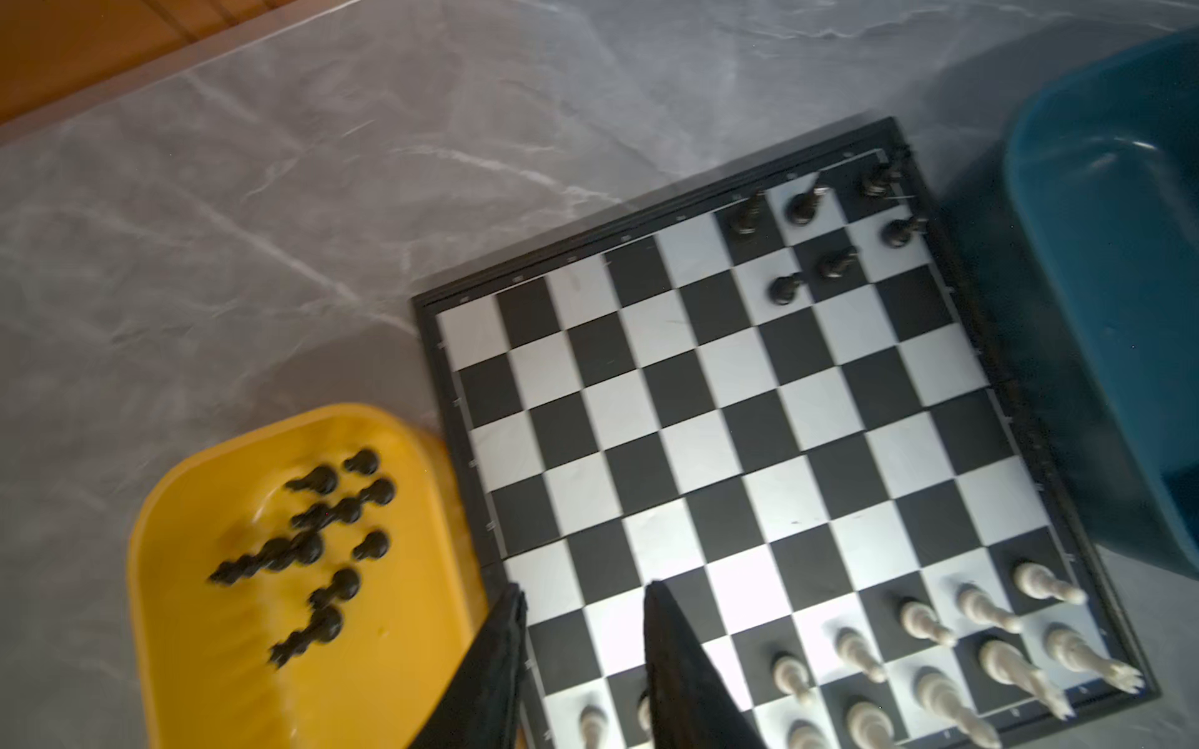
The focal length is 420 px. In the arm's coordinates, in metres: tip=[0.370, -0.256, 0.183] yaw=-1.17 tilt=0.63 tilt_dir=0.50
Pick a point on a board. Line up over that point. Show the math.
Board: pixel (713, 416)
Spot straight below the gripper: (600, 507)
Gap right in the picture ≈ 0.066 m
Gap up in the picture ≈ 0.048 m
Picture right, in the arm's axes = (cos(yaw), sin(yaw)) = (cos(-1.17), sin(-1.17)) = (0.390, -0.921)
Picture up, in the arm's axes = (-sin(yaw), cos(yaw)) = (0.921, 0.390)
Move = gap right × picture right + gap up × picture up = 0.066 × (0.390, -0.921) + 0.048 × (0.921, 0.390) = (0.070, -0.042) m
Goal = tip + move = (0.370, -0.256) + (0.070, -0.042) = (0.440, -0.298) m
Distance to move = √(0.070² + (-0.042)²) = 0.082 m
Lined up already (within 0.02 m)? 0.082 ≥ 0.02, so no
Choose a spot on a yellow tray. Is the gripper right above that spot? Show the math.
Yellow tray: pixel (193, 648)
Spot straight below the gripper: (600, 507)
Gap right in the picture ≈ -0.218 m
Gap up in the picture ≈ -0.066 m
Picture right, in the arm's axes = (cos(yaw), sin(yaw)) = (cos(-1.17), sin(-1.17)) = (0.390, -0.921)
Picture up, in the arm's axes = (-sin(yaw), cos(yaw)) = (0.921, 0.390)
Move = gap right × picture right + gap up × picture up = -0.218 × (0.390, -0.921) + (-0.066) × (0.921, 0.390) = (-0.146, 0.175) m
Goal = tip + move = (0.370, -0.256) + (-0.146, 0.175) = (0.224, -0.081) m
Distance to move = √((-0.146)² + 0.175²) = 0.228 m
Lined up (within 0.02 m)? 0.228 ≥ 0.02, so no
